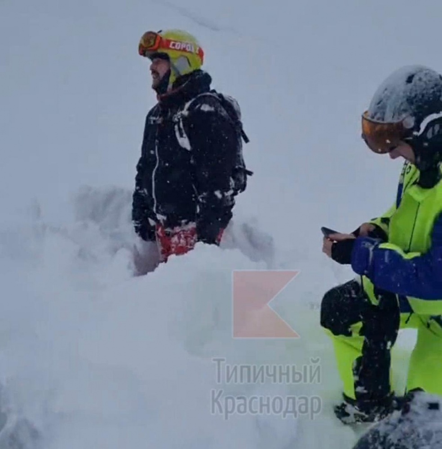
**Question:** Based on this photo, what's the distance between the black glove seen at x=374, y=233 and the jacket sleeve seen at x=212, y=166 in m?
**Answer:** 0.75

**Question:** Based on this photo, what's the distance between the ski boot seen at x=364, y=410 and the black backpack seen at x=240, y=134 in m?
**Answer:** 1.29

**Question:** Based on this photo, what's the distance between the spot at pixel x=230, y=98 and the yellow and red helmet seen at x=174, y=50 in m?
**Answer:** 0.32

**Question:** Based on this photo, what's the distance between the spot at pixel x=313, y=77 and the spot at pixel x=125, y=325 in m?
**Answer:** 1.37

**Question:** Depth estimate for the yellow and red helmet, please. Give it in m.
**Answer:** 4.11

